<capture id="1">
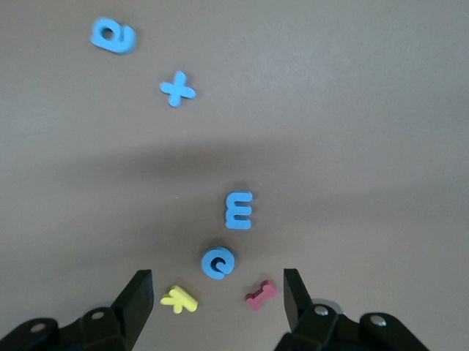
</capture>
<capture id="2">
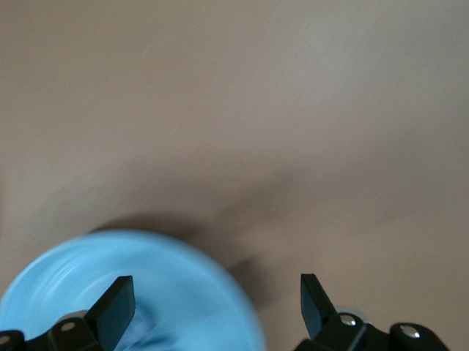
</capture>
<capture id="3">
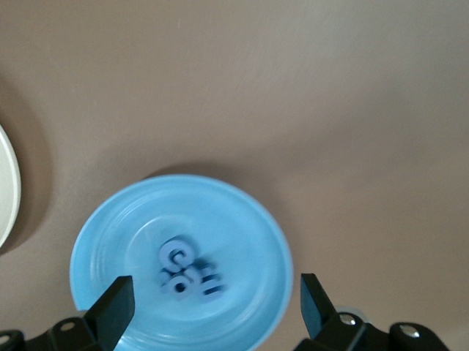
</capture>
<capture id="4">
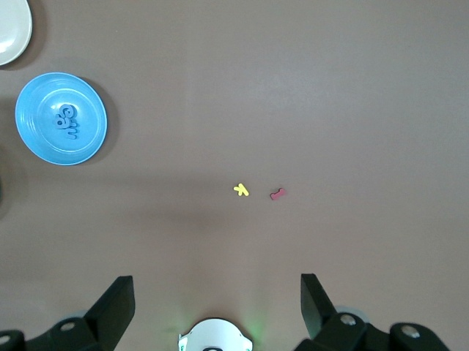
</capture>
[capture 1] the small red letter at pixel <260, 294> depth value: 0.289 m
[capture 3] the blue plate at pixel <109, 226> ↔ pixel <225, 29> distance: 0.197 m
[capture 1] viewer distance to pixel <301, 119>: 0.257 m
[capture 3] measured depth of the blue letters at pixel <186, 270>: 0.261 m
